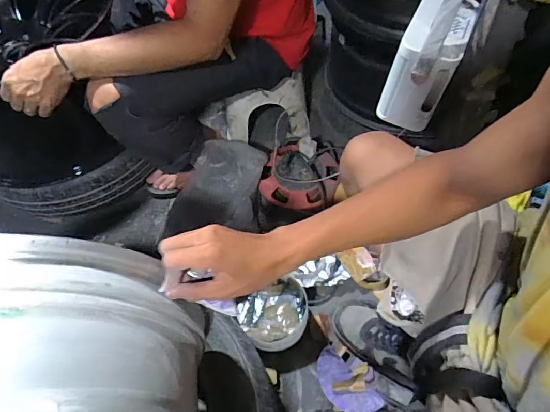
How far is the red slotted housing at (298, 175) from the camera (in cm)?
96.0
